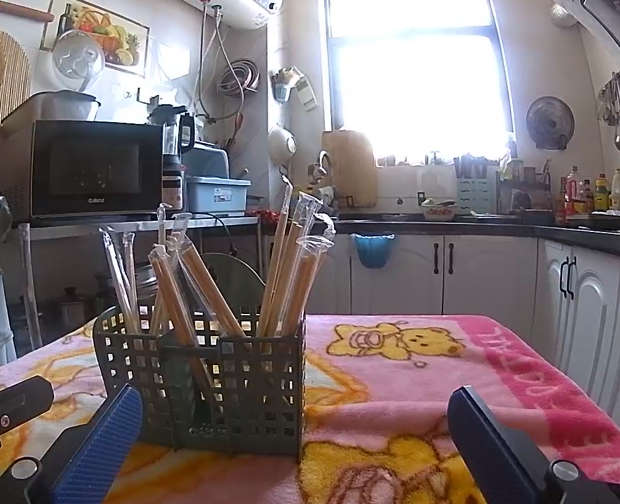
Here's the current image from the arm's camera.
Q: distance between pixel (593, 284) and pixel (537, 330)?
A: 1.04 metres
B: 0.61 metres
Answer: B
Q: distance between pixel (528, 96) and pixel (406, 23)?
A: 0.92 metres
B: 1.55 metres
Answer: A
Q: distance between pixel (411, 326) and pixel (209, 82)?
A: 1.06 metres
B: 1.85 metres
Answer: B
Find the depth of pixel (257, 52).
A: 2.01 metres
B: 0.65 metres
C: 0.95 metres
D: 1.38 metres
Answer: A
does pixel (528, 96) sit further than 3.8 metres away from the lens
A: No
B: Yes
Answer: A
